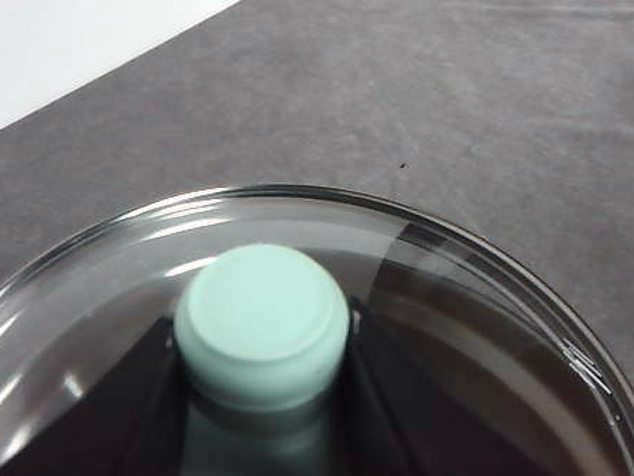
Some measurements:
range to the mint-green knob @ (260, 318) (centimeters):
10.6
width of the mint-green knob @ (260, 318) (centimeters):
2.7
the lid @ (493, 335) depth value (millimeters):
167
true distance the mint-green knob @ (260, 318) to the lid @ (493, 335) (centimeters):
8.8
